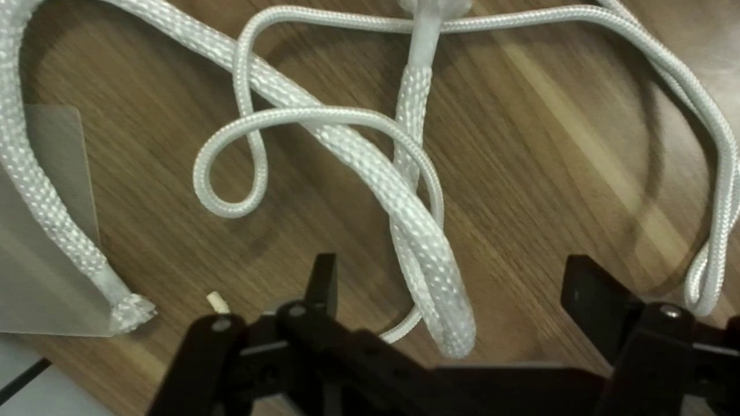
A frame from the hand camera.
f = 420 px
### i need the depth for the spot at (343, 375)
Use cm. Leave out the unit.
9.0

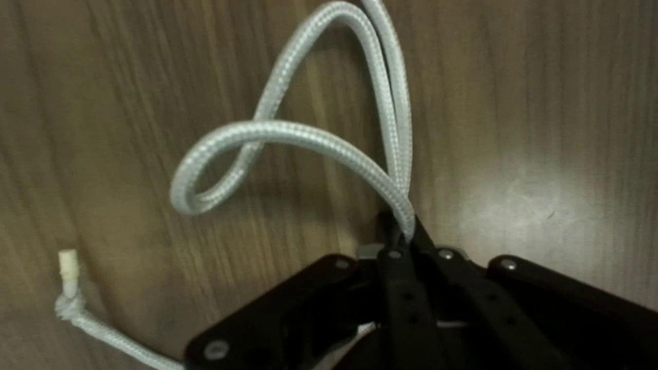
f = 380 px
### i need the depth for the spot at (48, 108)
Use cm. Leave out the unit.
15.1

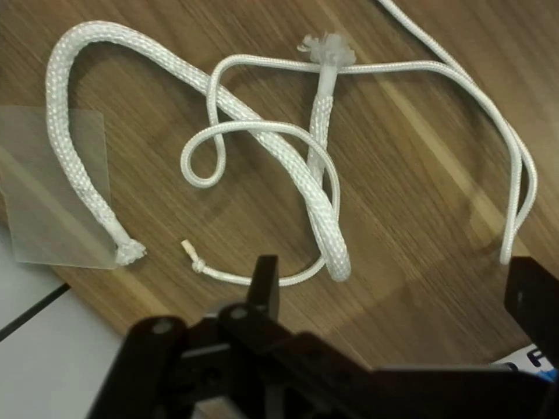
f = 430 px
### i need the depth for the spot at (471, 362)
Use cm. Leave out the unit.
35.5

